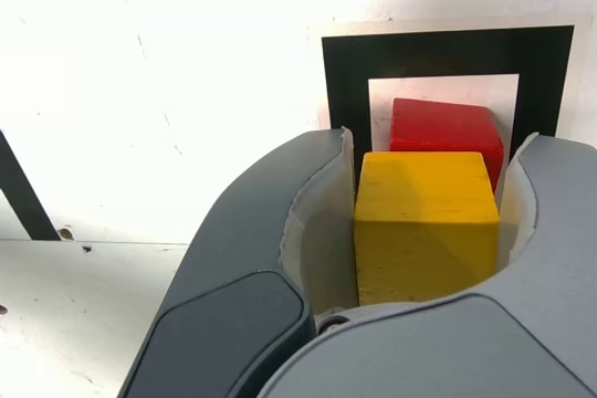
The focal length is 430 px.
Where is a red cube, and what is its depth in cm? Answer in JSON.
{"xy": [442, 126], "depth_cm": 16.4}
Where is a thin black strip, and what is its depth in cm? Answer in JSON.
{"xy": [22, 189], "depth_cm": 23.6}
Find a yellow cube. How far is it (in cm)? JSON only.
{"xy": [426, 222], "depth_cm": 11.6}
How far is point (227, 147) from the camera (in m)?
0.21
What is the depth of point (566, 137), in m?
0.18
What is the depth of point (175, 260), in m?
0.25
